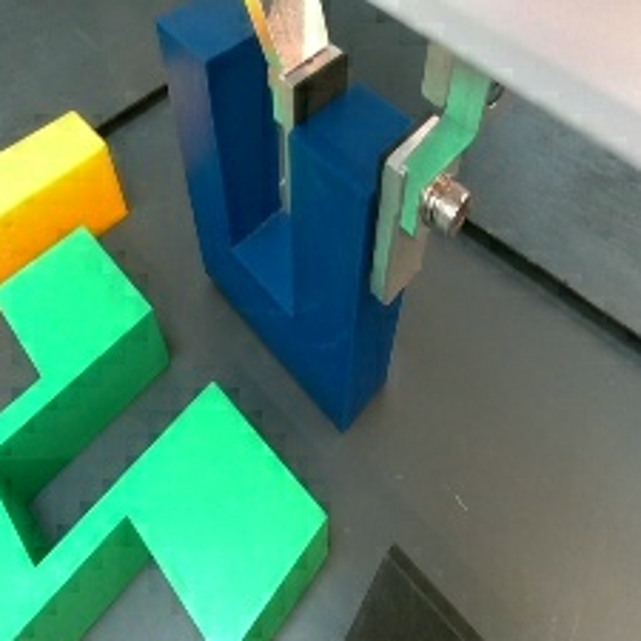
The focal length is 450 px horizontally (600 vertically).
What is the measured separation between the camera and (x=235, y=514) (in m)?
0.148

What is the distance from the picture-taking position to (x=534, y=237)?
231 mm

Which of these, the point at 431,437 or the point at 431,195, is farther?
the point at 431,437

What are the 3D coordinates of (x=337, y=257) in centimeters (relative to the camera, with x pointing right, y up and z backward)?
(0.6, 1.5, -14.4)

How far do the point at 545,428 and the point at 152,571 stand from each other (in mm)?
169

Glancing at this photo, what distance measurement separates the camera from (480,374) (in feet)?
0.686

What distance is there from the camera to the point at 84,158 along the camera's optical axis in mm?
232

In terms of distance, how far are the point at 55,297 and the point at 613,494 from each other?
244 millimetres

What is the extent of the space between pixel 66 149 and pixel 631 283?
28.8 cm

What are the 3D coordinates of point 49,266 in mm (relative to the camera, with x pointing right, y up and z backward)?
(-124, 19, -203)

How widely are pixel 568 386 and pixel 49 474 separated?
230 mm

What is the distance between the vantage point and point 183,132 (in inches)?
7.20

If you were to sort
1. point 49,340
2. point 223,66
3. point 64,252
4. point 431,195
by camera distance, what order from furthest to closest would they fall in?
point 64,252
point 49,340
point 223,66
point 431,195

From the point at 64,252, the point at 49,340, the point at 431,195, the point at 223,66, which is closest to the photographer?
the point at 431,195

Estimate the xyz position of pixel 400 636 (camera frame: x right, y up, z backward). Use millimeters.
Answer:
(24, -71, -132)

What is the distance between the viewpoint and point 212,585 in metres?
0.137

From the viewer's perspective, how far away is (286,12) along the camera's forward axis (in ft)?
0.415

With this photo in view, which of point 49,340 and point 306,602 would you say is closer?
point 306,602

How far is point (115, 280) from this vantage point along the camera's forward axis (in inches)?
7.83

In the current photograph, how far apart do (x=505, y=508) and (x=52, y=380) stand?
18.4 cm

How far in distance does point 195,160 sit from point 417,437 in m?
0.130

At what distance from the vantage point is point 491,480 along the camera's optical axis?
0.604 ft

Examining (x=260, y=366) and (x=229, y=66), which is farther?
(x=260, y=366)
